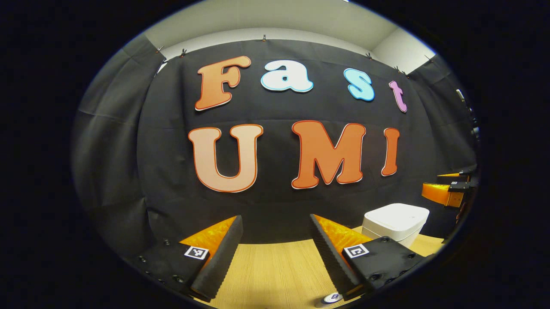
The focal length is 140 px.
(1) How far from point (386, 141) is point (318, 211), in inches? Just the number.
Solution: 21.5
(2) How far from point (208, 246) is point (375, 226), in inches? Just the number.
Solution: 16.4
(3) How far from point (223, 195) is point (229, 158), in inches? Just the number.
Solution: 7.0
